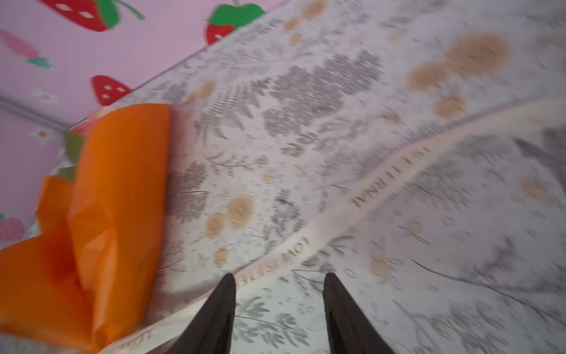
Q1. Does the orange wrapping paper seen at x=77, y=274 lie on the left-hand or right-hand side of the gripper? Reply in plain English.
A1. Relative to the end effector, the orange wrapping paper falls on the left.

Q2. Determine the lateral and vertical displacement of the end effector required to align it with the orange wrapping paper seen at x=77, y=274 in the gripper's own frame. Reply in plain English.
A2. To line the gripper up with the orange wrapping paper seen at x=77, y=274 in its own frame, it should move 0.237 m to the left and 0.119 m down.

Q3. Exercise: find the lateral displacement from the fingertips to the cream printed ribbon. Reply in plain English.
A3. The lateral shift required before the jaws line up with the cream printed ribbon is 0.002 m to the left.

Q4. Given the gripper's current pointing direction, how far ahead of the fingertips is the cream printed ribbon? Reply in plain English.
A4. In the pointing direction, the distance still to close between the jaws and the cream printed ribbon is 0.081 m.

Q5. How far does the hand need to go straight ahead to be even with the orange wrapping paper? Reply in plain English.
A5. The forward distance from the fingertips along the approach axis to the orange wrapping paper is 0.099 m.

